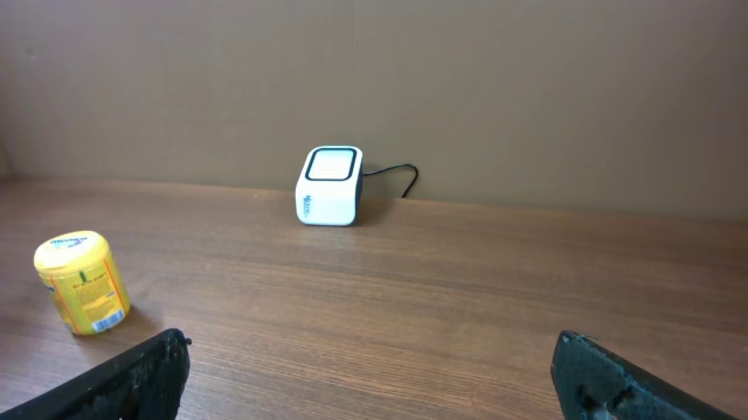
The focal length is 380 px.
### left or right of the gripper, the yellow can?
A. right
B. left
B

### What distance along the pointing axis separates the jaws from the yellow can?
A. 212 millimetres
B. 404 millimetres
A

